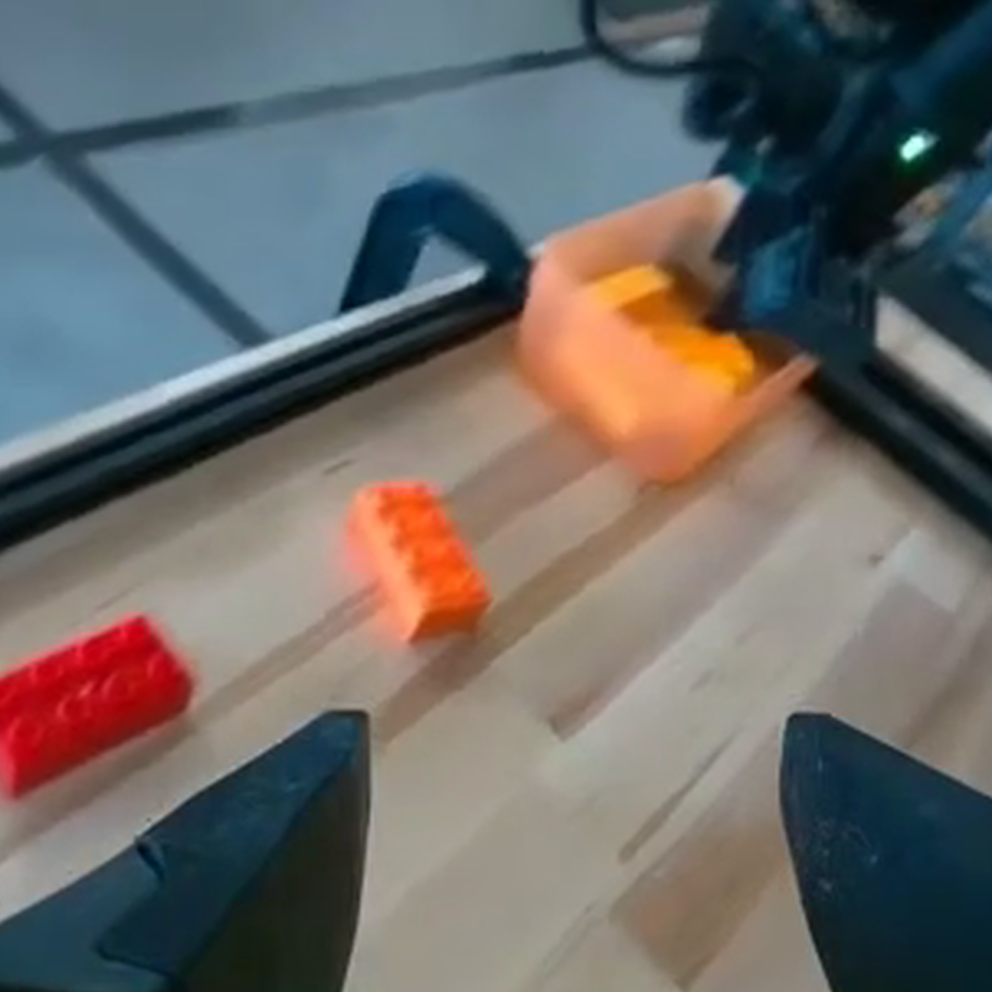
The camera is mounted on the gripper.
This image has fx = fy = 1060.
Asked which side of the red block located at (x=93, y=692) the orange block located at (x=401, y=525) is on, which answer would be a lie, left or right?
Left
To widen the gap between the red block located at (x=93, y=692) and the orange block located at (x=401, y=525) by moving only the red block located at (x=93, y=692), should it be shoved right or left in the image?
Left
Moving your eyes downward from the top of the picture, which do you hit first: the red block located at (x=93, y=692) or the orange block located at (x=401, y=525)?
The orange block
